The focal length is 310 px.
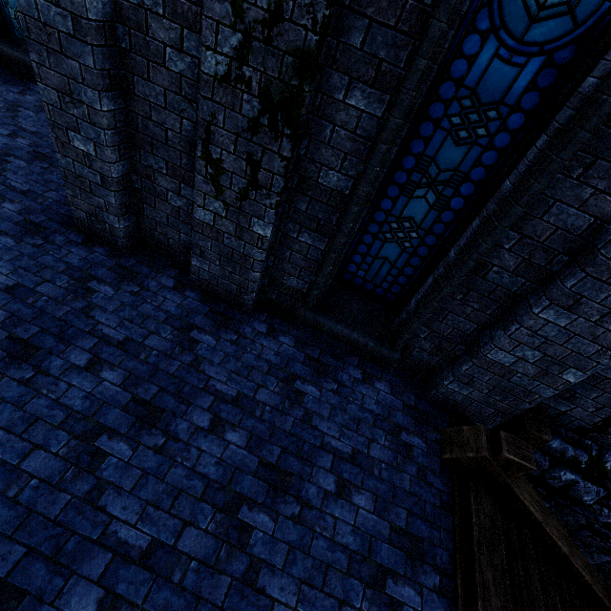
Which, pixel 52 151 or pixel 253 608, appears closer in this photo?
pixel 253 608

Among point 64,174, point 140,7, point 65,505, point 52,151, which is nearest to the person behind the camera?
point 65,505

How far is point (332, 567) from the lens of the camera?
2773mm

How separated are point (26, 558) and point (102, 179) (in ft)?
12.5

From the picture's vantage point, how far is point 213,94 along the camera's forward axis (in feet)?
9.09

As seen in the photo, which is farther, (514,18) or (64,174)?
(64,174)

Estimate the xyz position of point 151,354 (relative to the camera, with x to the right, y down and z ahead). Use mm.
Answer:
(-1824, 582, 3613)

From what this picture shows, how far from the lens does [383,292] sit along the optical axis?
4.38m

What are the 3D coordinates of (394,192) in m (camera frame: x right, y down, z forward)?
(1.02, -1.29, 3.49)

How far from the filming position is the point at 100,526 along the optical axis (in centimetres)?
250

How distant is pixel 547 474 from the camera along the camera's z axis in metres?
4.29

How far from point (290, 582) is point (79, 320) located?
3524mm

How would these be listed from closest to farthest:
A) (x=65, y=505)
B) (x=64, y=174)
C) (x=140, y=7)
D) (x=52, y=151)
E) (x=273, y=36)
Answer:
(x=273, y=36) → (x=65, y=505) → (x=140, y=7) → (x=64, y=174) → (x=52, y=151)

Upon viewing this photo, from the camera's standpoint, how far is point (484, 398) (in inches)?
158

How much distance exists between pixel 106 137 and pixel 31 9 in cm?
109

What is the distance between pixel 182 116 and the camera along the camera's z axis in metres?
3.29

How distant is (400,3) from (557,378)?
12.9 ft

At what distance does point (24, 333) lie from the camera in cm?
334

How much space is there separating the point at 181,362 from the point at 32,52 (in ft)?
11.5

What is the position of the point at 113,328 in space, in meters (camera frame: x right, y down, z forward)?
(-2.32, 0.28, 3.69)

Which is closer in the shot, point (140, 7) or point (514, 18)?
point (514, 18)

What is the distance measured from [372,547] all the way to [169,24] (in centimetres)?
528

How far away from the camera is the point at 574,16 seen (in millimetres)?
2301
